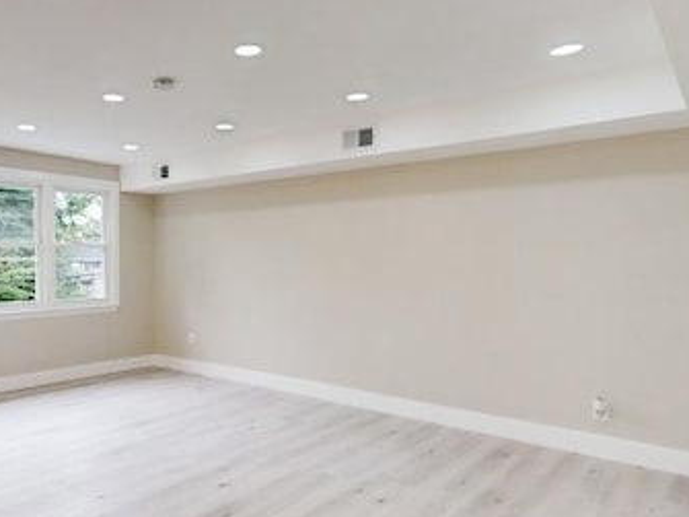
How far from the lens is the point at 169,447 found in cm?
394

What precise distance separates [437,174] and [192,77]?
2.35 meters

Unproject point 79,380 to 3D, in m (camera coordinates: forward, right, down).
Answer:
(5.88, -2.89, 1.32)

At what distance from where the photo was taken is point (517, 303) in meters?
4.66

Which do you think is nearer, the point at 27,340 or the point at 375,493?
the point at 375,493

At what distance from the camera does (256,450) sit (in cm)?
402

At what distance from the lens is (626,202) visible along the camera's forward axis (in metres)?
4.27

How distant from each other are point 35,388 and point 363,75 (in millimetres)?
4445

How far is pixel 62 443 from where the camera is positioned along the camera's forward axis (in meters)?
3.86

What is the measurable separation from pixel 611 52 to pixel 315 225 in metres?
2.95

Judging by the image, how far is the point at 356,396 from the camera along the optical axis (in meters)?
5.38

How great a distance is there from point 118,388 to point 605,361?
432cm

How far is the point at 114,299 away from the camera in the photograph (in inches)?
253

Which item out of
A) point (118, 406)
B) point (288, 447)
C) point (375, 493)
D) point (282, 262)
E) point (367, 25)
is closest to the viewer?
point (367, 25)

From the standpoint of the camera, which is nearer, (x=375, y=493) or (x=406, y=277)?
(x=375, y=493)

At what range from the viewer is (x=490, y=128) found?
4149 millimetres

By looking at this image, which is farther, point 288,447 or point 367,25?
point 288,447

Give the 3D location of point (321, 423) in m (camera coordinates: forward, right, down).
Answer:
(4.77, -0.22, 1.35)

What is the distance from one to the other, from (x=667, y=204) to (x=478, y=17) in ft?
6.99

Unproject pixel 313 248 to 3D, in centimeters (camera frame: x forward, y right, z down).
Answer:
(567, -34, -10)

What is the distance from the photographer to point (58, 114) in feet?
13.5

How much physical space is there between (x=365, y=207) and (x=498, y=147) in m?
1.34

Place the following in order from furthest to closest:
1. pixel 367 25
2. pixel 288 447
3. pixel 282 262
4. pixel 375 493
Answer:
pixel 282 262
pixel 288 447
pixel 375 493
pixel 367 25
